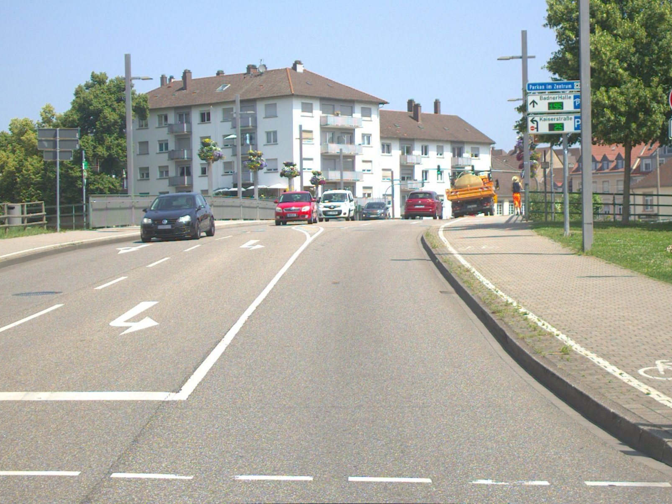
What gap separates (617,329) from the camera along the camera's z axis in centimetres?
1670

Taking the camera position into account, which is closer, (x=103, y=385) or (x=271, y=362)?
(x=103, y=385)

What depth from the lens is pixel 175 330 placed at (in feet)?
59.0

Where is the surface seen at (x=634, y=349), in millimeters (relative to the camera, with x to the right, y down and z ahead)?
(3077, 1002, 14834)

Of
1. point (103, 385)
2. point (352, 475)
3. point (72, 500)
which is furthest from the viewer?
point (103, 385)

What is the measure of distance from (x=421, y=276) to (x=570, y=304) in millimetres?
7625

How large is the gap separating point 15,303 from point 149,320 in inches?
171

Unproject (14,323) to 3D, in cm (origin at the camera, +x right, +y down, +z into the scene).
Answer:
(-439, 96, 1964)

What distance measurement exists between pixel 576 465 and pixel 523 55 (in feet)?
149

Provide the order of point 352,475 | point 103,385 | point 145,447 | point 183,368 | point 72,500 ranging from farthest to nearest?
point 183,368
point 103,385
point 145,447
point 352,475
point 72,500

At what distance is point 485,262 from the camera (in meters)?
28.9

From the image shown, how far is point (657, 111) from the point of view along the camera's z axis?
136 ft

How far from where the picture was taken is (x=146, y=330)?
17998 mm

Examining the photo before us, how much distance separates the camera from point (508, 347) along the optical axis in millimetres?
16793

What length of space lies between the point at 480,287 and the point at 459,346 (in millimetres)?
7281

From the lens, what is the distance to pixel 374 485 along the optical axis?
8.71m

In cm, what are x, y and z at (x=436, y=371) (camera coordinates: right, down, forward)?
(100, 118, 1428)

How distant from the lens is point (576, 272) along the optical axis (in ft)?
84.3

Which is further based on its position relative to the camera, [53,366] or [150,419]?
[53,366]

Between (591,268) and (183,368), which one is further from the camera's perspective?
(591,268)

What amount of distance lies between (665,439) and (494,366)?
16.8ft

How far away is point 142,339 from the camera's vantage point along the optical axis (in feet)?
55.4

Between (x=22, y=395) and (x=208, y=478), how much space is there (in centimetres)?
427
